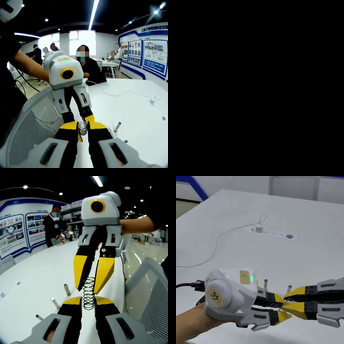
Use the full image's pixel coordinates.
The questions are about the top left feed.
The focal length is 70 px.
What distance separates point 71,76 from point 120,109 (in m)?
0.354

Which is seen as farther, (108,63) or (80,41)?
(80,41)

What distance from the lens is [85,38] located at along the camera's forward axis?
3.982 m

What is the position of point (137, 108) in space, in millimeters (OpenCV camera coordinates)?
(336, 147, 356)

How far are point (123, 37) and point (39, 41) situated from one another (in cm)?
553.3

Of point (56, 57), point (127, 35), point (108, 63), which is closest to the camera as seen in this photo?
point (56, 57)

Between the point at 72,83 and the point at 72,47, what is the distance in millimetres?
4692

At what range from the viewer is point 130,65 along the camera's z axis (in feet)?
10.163

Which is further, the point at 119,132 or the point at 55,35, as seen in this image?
the point at 55,35

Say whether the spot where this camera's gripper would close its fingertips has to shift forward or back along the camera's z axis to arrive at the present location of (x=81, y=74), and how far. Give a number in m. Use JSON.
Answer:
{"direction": "forward", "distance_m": 0.033}

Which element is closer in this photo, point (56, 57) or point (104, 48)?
point (56, 57)

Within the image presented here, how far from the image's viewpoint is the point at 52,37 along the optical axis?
3.900 m

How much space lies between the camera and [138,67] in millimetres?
2448

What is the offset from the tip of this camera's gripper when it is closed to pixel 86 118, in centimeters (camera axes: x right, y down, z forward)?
(0.2, 0.6, 1.8)

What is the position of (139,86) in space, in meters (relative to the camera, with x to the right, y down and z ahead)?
(0.610, 0.015, 0.651)

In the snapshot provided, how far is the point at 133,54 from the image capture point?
266.0 centimetres

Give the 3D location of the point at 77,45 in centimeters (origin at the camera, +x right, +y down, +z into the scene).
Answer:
(-37.7, -239.3, 415.7)

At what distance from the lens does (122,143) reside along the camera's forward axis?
42 mm

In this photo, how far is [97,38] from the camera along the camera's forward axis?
3.959 m

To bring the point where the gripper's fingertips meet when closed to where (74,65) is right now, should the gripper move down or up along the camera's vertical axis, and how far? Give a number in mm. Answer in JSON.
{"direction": "up", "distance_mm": 99}

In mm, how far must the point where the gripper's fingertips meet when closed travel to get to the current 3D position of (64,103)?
58

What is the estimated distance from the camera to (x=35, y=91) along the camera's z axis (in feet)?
6.872

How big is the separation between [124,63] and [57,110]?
173.68 inches

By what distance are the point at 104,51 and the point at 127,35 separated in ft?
6.147

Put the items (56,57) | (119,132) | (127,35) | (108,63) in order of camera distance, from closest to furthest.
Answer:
(56,57)
(119,132)
(108,63)
(127,35)

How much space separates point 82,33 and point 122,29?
7.979 ft

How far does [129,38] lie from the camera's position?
104.19 inches
